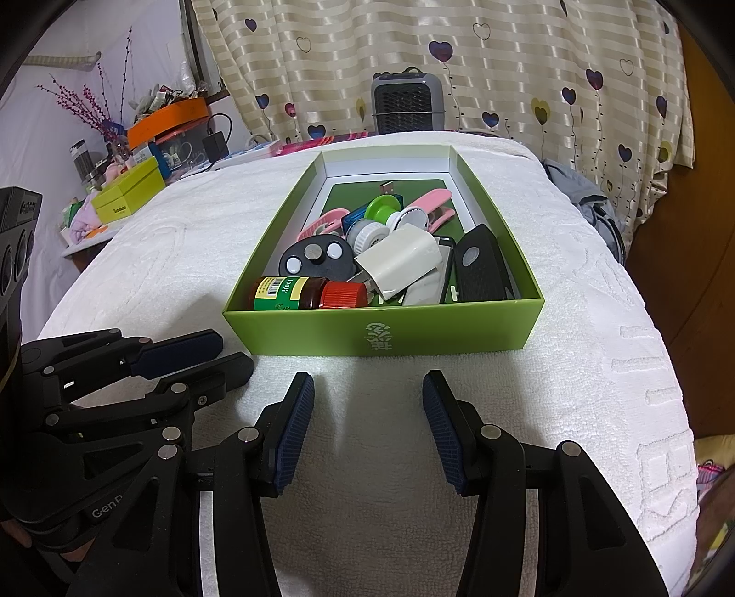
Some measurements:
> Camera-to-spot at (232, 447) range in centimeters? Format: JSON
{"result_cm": 6.8}
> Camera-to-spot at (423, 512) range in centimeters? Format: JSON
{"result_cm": 8.5}
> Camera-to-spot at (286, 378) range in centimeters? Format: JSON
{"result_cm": 13.6}
